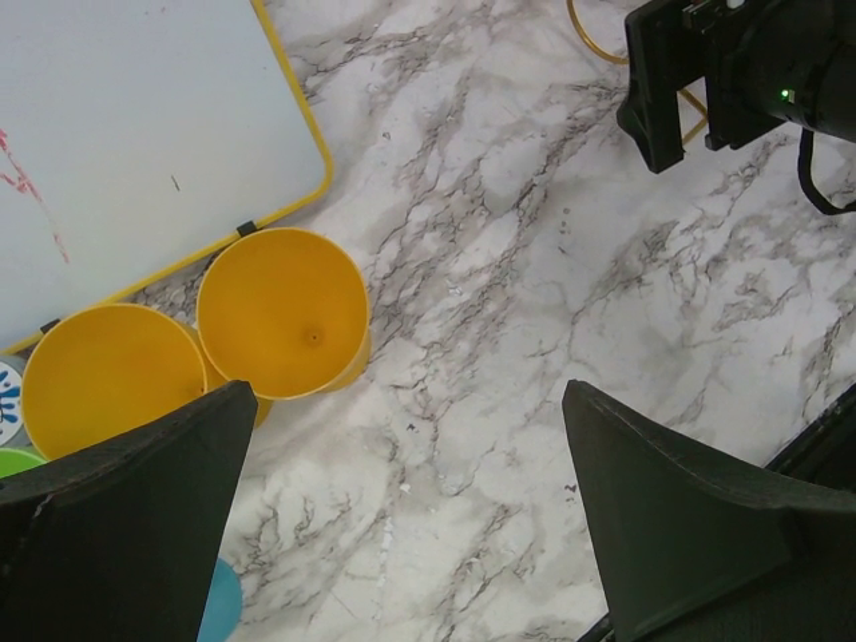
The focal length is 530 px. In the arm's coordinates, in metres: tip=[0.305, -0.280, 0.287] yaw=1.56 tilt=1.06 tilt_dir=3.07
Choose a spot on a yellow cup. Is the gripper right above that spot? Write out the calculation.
Yellow cup: pixel (282, 314)
Spot straight below the gripper: (388, 413)
Offset right in the image ≈ -0.070 m
Offset up in the image ≈ 0.060 m
Image right, in the arm's axes = (cos(yaw), sin(yaw)) = (cos(1.56), sin(1.56)) = (0.011, 1.000)
Image up, in the arm's axes = (-sin(yaw), cos(yaw)) = (-1.000, 0.011)
Move = offset right · image right + offset up · image up = -0.070 · (0.011, 1.000) + 0.060 · (-1.000, 0.011) = (-0.061, -0.069) m
New position = tip + move = (0.305, -0.280) + (-0.061, -0.069) = (0.244, -0.349) m
Length of the move = √((-0.061)² + (-0.069)²) = 0.092 m
Lined up (within 0.02 m)? 0.092 ≥ 0.02, so no
